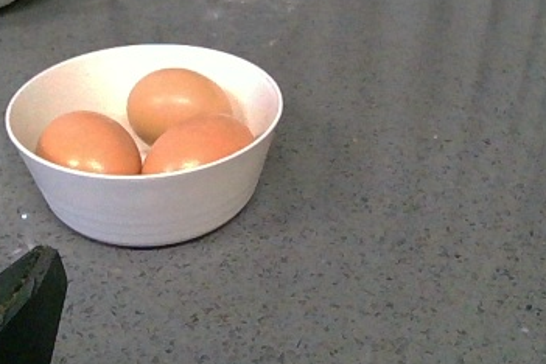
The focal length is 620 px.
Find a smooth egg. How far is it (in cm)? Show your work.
Position in the image: (86, 142)
Edges: (42, 132), (137, 151)
Size in the image = √((137 − 42)² + (151 − 132)²) = 97 px
Physical size ≈ 4.1 cm
Distance = focal length × physical size ÷ size in the image = 620 × 4.1 ÷ 97 = 26.2 cm
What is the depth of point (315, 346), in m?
0.22
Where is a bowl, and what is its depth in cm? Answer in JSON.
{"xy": [176, 206], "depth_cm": 23.6}
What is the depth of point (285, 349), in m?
0.22
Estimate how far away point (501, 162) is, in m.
0.32
